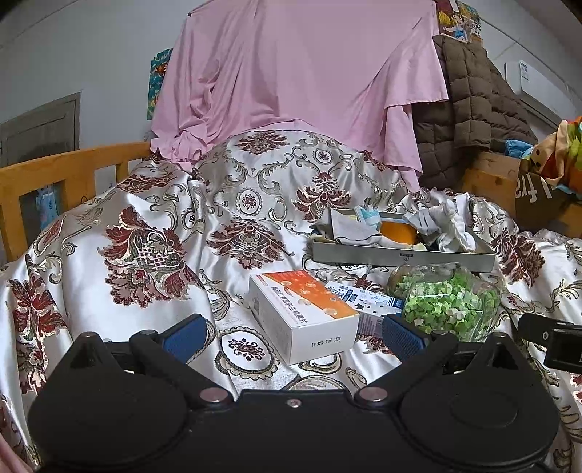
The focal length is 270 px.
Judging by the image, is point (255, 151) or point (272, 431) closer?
point (272, 431)

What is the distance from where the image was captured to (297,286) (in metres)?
0.319

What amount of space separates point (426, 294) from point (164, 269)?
31.8 cm

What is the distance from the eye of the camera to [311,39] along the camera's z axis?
3.206 feet

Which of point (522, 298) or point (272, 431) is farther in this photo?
point (522, 298)

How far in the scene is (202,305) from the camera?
0.259m

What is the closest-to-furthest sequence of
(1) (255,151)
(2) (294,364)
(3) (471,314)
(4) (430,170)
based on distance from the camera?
(2) (294,364) → (3) (471,314) → (1) (255,151) → (4) (430,170)

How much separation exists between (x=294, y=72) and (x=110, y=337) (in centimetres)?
120.9

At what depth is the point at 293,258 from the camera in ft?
1.625

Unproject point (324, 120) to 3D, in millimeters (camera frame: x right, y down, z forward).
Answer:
(128, -569, 1095)

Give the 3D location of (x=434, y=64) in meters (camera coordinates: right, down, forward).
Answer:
(0.520, -0.698, 0.741)

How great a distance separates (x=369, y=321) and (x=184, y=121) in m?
1.154

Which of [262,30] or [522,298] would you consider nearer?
[522,298]

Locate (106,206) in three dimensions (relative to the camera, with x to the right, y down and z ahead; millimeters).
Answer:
(-278, -66, 327)

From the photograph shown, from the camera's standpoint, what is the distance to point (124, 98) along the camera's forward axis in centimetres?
104.4

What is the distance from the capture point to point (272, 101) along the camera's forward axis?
1.045 metres

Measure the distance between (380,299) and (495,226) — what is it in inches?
17.67

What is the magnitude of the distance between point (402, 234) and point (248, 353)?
394mm

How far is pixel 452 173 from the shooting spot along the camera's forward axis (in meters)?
0.817

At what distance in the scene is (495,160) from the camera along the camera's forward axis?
2.211 feet

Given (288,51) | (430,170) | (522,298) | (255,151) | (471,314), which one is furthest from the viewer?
(288,51)

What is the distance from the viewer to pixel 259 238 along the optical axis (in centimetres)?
50.1

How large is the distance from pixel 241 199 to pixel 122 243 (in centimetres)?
40.1
